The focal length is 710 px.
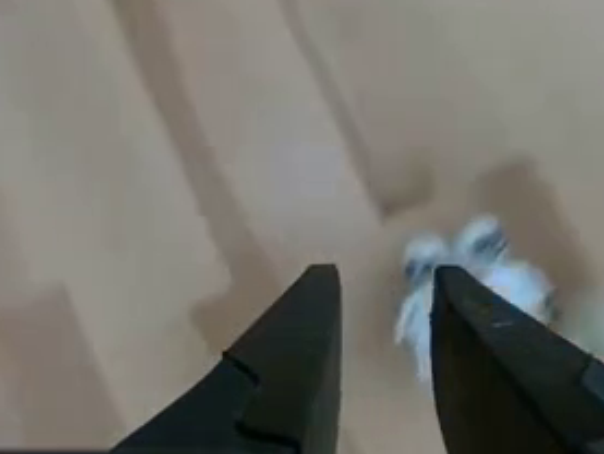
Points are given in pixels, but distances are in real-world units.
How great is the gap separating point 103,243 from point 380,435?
9.0 cm

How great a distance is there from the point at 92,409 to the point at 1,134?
8.0 centimetres

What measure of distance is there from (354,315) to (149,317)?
56 millimetres

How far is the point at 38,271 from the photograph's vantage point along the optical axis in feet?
0.660

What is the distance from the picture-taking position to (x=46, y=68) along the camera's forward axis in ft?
0.656

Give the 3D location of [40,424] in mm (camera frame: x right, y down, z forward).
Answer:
(-72, 54, 202)

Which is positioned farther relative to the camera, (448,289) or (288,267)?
(288,267)

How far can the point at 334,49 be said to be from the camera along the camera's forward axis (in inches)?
7.41

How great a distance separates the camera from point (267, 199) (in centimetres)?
19.1

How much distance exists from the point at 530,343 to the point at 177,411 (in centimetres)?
3.9

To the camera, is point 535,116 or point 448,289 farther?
point 535,116

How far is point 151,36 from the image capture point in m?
0.196

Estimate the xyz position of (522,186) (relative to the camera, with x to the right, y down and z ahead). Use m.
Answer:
(0.057, -0.010, 0.181)

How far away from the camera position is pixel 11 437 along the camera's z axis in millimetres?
203

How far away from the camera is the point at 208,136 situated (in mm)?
194

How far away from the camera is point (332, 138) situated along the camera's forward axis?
0.189 meters
